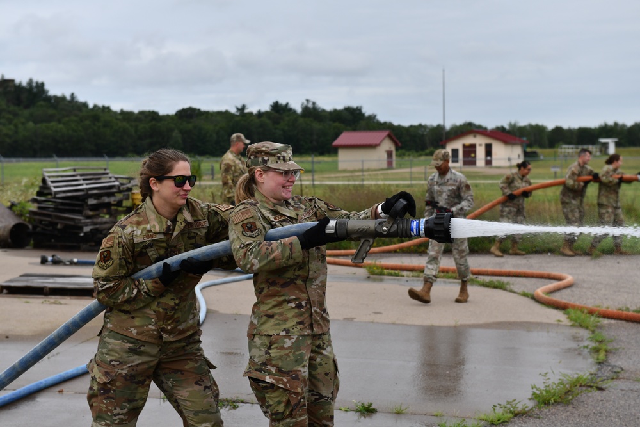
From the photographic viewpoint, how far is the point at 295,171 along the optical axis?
384 cm

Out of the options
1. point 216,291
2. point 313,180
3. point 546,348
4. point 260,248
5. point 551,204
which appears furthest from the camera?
point 313,180

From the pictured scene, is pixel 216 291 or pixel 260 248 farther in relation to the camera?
pixel 216 291

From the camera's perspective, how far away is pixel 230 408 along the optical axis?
5.27 m

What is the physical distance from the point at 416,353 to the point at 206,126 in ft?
128

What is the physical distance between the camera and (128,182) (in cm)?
1622

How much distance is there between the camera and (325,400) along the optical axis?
3.76 m

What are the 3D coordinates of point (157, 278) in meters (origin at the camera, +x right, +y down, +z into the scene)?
(-0.84, 0.34, 3.65)

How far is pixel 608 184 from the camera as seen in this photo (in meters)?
13.3

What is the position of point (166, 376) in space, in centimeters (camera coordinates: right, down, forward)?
(-82, 87, 375)

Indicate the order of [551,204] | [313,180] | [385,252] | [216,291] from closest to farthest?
[216,291]
[385,252]
[551,204]
[313,180]

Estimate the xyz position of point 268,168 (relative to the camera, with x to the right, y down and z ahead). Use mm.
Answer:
(-278, -245, 3797)

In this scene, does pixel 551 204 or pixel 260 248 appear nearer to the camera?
pixel 260 248

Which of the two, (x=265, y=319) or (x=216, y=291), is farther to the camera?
(x=216, y=291)

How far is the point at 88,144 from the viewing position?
2269 inches

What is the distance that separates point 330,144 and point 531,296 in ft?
168

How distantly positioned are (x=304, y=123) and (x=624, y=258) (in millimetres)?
47667

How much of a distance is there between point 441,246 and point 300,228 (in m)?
5.52

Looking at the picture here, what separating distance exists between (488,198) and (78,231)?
931 cm

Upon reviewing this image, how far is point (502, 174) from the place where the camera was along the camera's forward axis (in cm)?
3812

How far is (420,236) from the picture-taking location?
3.54m

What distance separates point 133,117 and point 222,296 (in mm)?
52892

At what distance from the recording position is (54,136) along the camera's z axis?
196 ft
